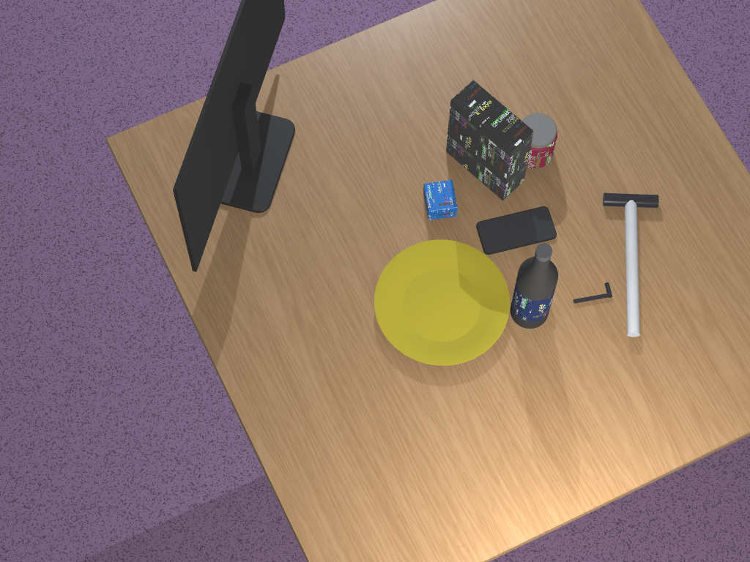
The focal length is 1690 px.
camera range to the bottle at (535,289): 3.2 m
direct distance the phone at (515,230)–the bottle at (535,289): 0.3 m
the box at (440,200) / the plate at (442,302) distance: 0.2 m
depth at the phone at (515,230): 3.4 m
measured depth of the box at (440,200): 3.4 m
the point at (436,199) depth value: 3.4 m
